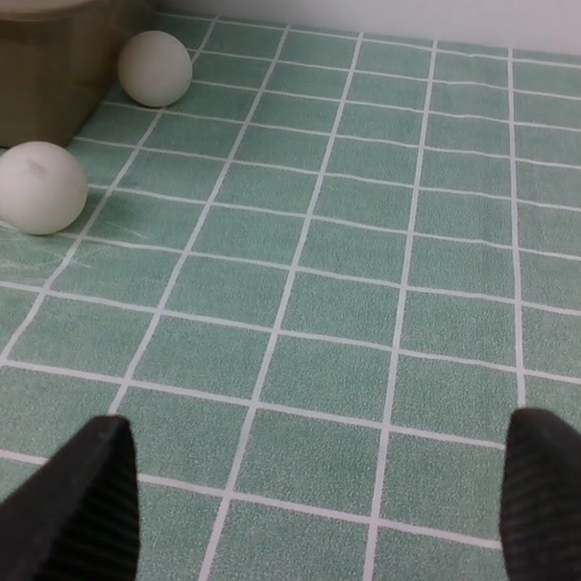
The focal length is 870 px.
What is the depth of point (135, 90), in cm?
45.6
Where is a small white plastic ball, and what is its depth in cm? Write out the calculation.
Pixel: (38, 179)
Opposite edges: (3, 153), (72, 222)
Apparent size = sqrt((72 - 3)^2 + (222 - 153)^2) = 98 px
Real size: about 3.9 cm
Depth = focal length * real size / apparent size = 870 * 3.9 / 98 = 34.6 cm
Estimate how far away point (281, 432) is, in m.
0.294
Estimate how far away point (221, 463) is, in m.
0.282
